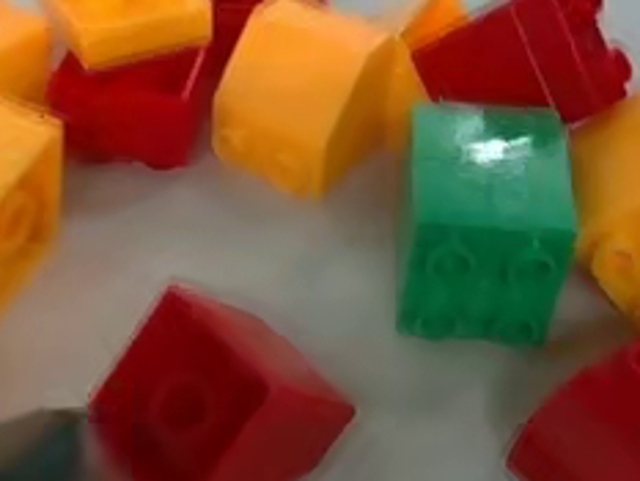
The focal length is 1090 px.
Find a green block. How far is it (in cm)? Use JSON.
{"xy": [487, 213], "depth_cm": 19.3}
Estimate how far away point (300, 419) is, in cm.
17.7
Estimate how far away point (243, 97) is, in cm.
23.5
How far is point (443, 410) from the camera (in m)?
0.208
